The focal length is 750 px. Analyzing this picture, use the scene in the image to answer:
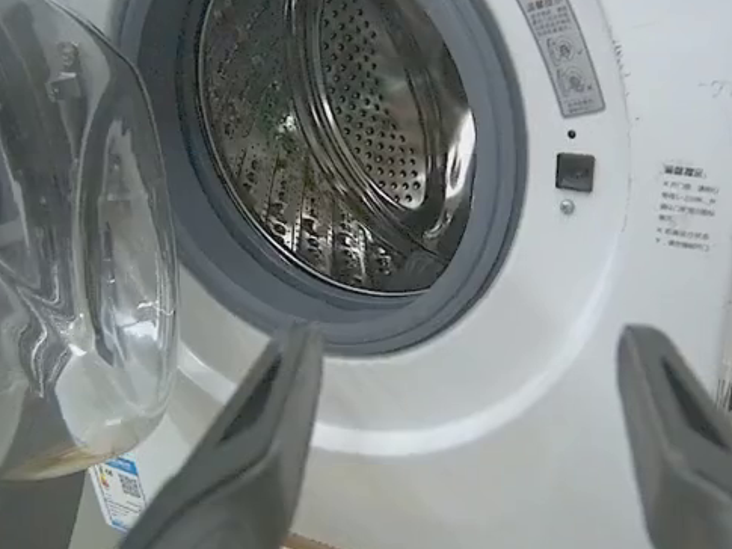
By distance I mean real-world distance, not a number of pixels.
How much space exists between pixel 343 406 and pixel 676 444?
1.742 feet

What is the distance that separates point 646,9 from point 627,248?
5.04 inches

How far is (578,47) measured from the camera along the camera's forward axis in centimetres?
40.4

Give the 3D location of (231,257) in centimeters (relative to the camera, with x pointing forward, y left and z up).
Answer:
(64.3, 11.2, 1.4)

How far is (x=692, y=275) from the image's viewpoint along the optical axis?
397 millimetres

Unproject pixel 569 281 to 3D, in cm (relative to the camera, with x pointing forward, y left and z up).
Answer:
(45.9, -12.9, -0.4)

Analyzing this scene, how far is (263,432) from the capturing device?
0.092 meters

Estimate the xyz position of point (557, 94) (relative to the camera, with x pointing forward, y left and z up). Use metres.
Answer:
(0.420, -0.110, 0.104)

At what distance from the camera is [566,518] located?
51.0 cm

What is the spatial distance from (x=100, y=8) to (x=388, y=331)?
0.321 m

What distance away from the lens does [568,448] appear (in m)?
0.484

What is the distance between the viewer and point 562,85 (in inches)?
16.39

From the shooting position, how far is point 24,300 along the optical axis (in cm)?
36.4

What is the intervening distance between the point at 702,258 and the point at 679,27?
0.402ft

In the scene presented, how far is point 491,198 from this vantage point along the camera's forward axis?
461 mm

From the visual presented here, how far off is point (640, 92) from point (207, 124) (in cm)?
41.3

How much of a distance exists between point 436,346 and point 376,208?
1.443ft

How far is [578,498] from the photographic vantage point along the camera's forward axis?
1.629ft
